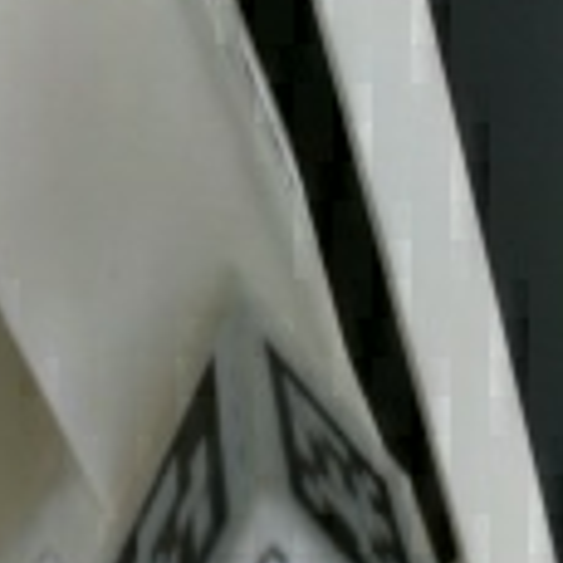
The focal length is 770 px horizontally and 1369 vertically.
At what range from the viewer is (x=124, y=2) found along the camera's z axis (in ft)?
0.267

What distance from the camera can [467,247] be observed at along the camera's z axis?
0.585ft

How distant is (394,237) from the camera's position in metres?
0.176

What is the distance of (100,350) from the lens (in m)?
0.089

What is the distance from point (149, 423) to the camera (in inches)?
3.64

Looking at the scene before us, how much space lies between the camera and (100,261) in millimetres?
87

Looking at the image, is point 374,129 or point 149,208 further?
point 374,129

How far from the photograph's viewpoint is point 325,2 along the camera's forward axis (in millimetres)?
162

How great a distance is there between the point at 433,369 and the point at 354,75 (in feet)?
0.151

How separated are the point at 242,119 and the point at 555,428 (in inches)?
6.46

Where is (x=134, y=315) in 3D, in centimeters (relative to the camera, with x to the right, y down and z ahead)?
(-1.7, 0.2, 8.9)

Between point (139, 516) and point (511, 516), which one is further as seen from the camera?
point (511, 516)

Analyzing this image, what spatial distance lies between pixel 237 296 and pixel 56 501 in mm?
28

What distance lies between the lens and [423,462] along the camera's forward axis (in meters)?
0.222

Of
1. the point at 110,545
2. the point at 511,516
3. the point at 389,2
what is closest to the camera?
the point at 110,545

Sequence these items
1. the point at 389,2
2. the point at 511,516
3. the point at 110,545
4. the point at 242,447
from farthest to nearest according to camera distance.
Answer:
the point at 511,516 > the point at 389,2 > the point at 110,545 > the point at 242,447

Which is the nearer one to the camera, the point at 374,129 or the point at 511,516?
the point at 374,129

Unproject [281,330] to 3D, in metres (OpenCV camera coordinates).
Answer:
(0.000, 0.003, 0.091)

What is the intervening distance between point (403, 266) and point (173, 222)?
9.9 cm

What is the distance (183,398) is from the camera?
0.089 metres

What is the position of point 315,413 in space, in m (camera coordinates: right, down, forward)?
(0.004, 0.008, 0.084)

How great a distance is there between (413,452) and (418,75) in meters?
0.075
